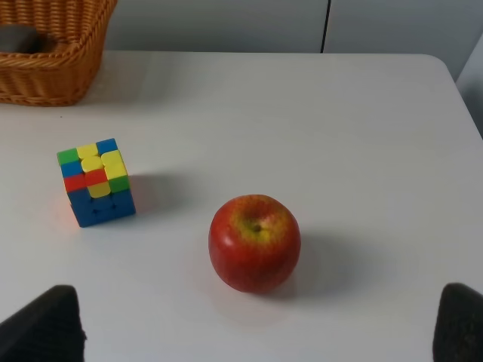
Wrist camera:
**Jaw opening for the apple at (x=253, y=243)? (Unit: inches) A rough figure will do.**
About 3 inches across.

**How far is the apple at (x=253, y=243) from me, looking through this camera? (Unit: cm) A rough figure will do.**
The depth is 35 centimetres.

